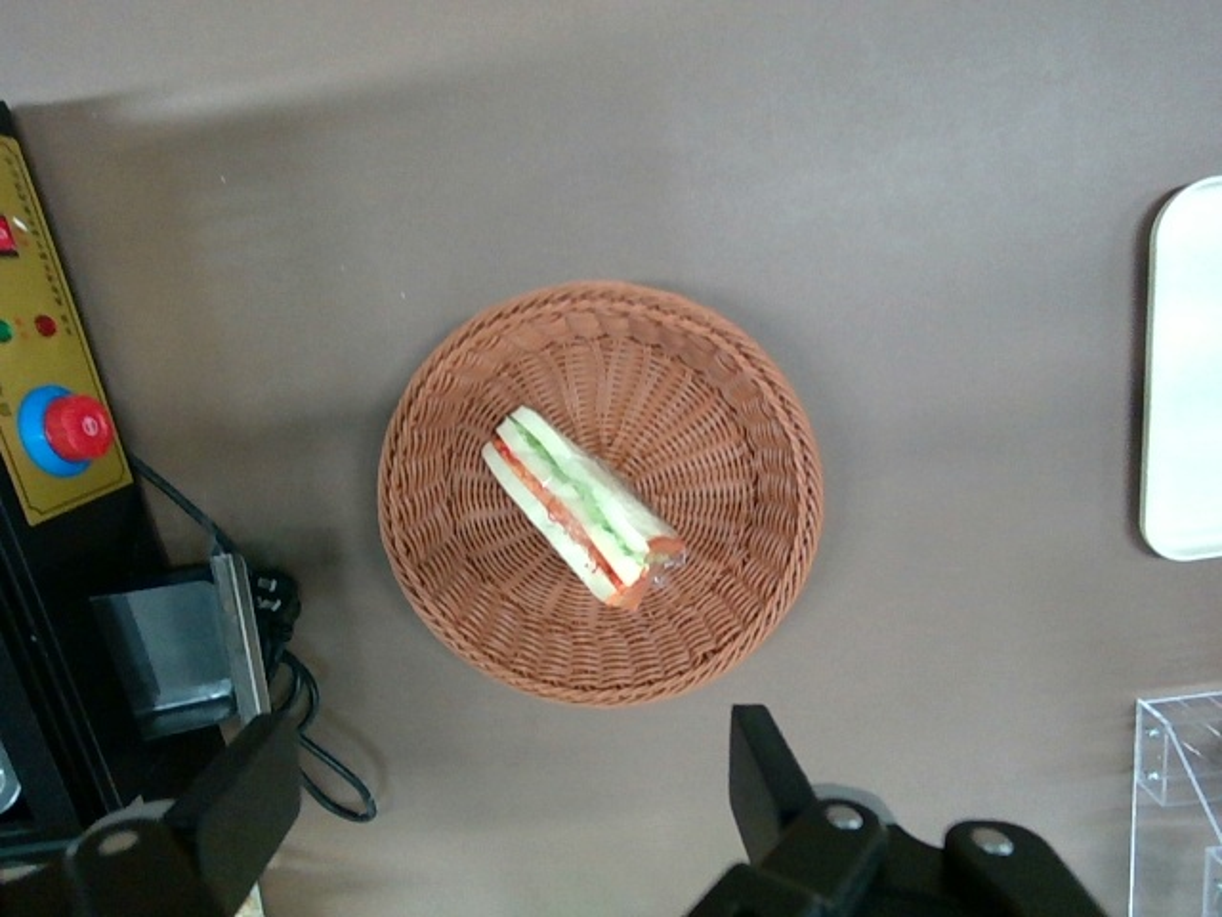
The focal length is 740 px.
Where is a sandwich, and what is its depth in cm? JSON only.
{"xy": [604, 533], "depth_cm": 44.3}
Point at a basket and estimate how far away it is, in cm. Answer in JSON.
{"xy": [642, 373], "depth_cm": 50.6}
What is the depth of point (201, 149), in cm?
48.6
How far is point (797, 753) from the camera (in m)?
0.600
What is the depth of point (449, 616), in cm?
52.1
